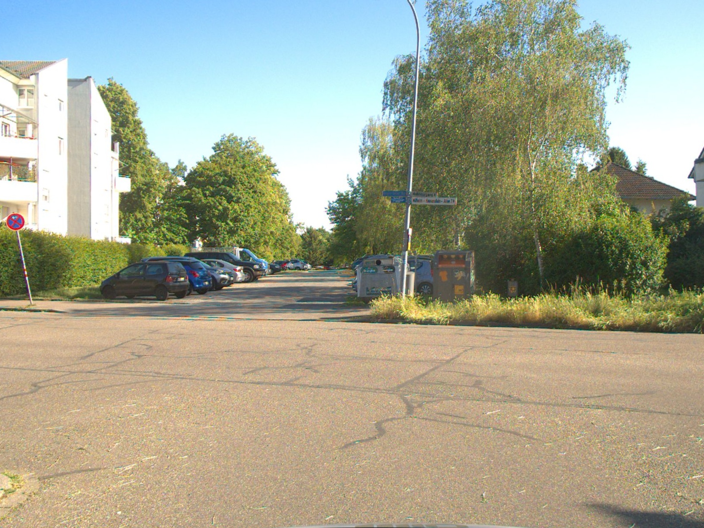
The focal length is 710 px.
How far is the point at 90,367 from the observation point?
10756 mm

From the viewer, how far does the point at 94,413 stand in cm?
720

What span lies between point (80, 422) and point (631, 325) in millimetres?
13915

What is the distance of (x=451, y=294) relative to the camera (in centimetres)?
2276

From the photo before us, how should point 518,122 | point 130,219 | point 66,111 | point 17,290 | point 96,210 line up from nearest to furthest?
point 518,122 → point 17,290 → point 66,111 → point 96,210 → point 130,219

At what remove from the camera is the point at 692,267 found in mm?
30940

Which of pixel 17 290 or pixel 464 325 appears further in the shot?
pixel 17 290

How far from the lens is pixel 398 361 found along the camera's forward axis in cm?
1098

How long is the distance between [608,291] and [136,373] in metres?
17.1

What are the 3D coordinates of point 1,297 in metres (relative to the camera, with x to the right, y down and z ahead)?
(-14.39, 1.31, 29.66)

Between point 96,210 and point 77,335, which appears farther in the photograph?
point 96,210

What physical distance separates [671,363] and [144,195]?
246 ft

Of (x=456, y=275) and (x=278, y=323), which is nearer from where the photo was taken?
(x=278, y=323)

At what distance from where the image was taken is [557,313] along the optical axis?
59.8 ft

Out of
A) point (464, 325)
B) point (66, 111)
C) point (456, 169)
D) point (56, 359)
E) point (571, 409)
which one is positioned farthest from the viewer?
point (66, 111)

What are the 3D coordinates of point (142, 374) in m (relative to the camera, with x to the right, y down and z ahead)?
(-2.91, 1.47, 9.99)

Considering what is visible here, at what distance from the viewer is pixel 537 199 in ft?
72.4

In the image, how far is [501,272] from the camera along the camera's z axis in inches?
1087

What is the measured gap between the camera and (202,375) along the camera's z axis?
32.0 ft

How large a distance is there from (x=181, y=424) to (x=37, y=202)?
45.7m

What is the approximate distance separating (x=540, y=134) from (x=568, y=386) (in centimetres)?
1634

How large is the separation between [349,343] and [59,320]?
445 inches

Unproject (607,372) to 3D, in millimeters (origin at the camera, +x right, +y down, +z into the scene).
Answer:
(3525, 1429, 9689)
